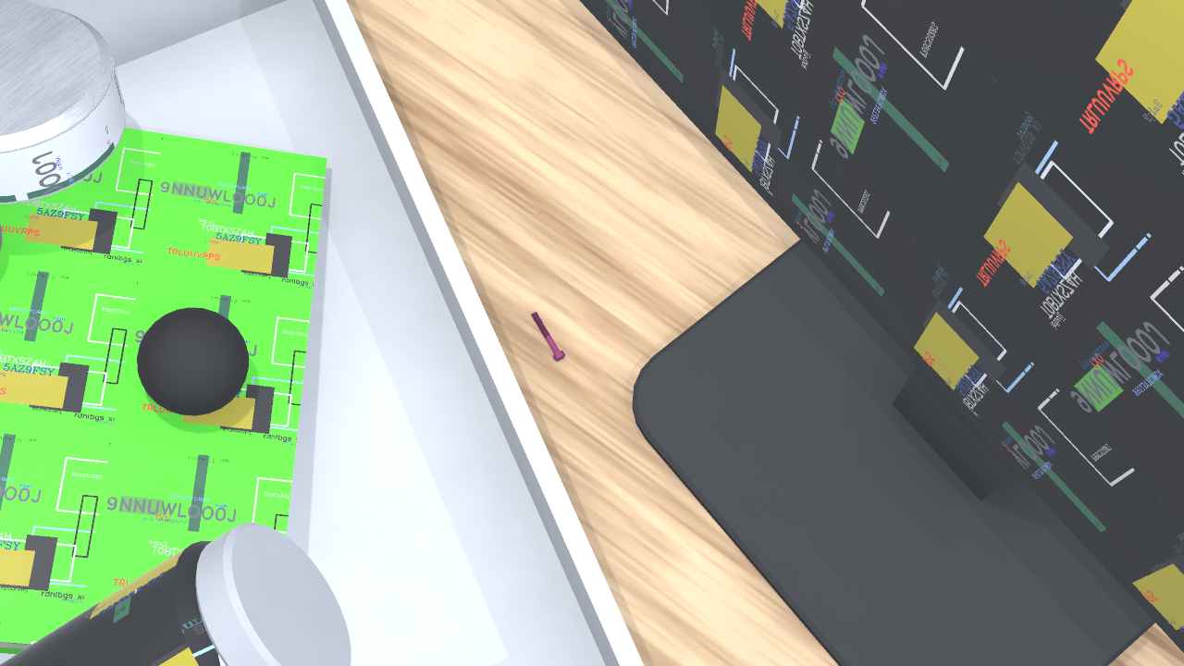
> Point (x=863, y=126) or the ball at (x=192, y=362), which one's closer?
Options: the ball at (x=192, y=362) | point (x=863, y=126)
point (x=863, y=126)
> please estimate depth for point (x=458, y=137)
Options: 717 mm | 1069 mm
717 mm
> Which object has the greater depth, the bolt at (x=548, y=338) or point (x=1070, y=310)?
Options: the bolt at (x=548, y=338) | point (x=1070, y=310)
the bolt at (x=548, y=338)
